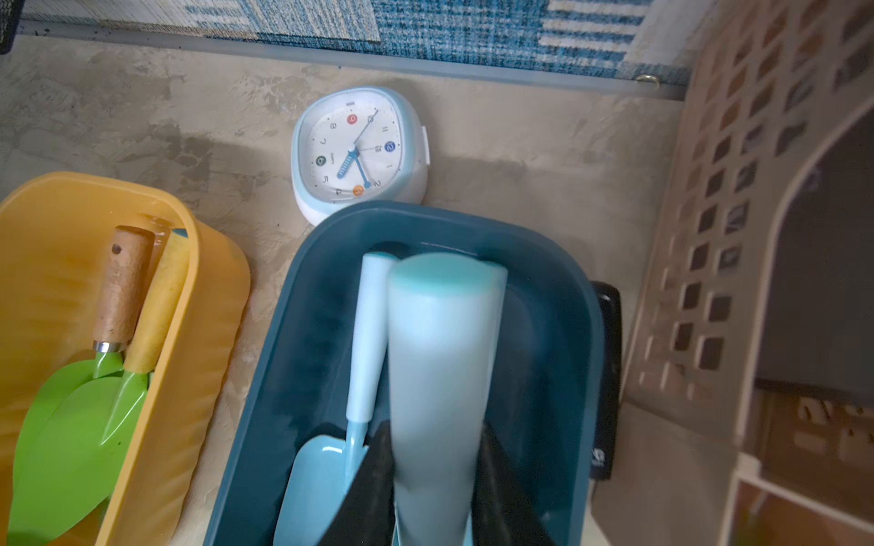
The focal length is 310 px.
Query: Where along the depth axis is the blue box, counting from the camera in centimetres? No need to be exact. Write numbers in words.
Result: Nineteen centimetres.
Query: how long the wooden handle at pixel (119, 302) is in centimetres? No need to be exact. Write numbers in words.
Result: Eight centimetres.
